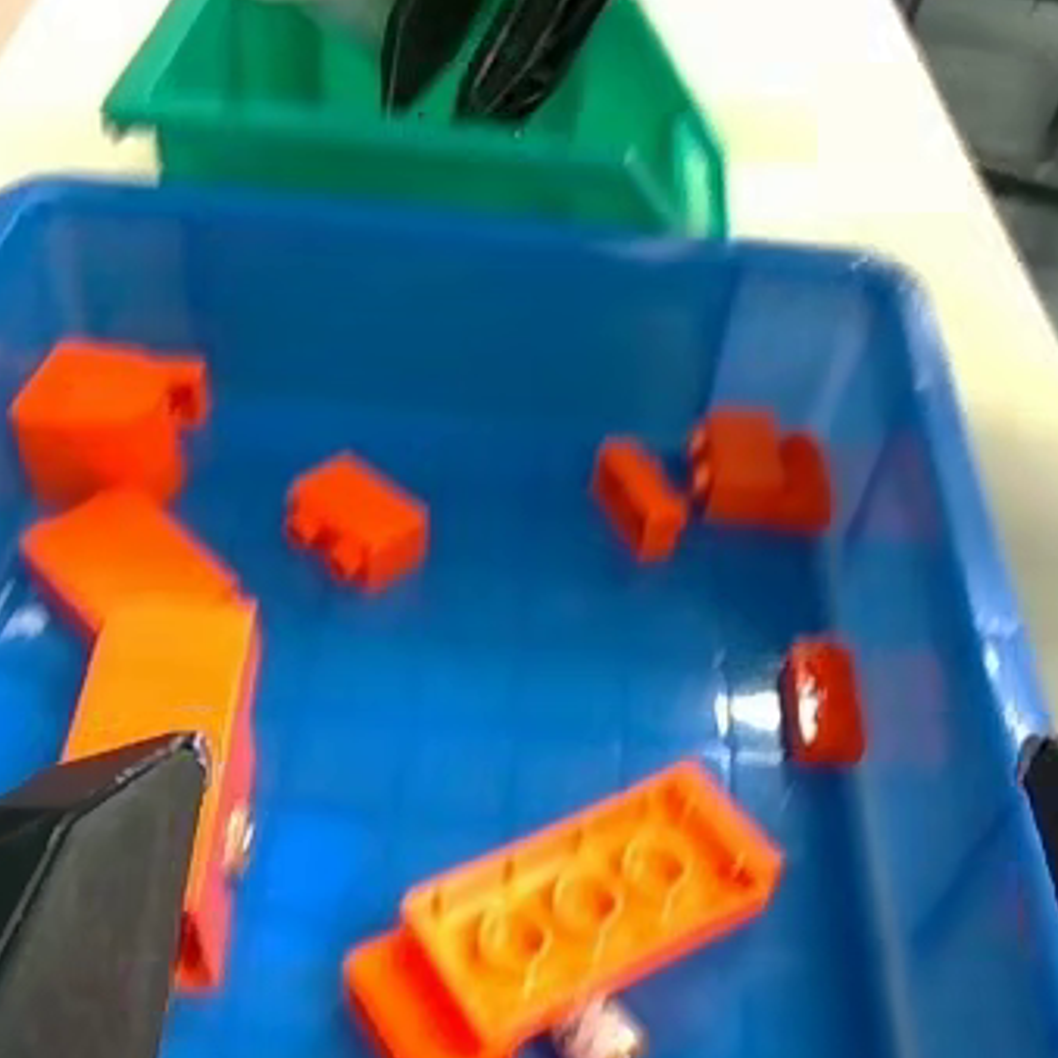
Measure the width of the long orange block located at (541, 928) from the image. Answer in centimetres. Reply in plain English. The breadth of the long orange block located at (541, 928) is about 3.1 centimetres.
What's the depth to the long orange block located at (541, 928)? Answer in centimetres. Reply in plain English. Measured from the camera, the long orange block located at (541, 928) is 20.8 centimetres away.
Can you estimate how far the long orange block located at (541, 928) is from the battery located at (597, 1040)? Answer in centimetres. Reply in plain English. distance from the battery located at (597, 1040) to the long orange block located at (541, 928) is roughly 2.1 centimetres
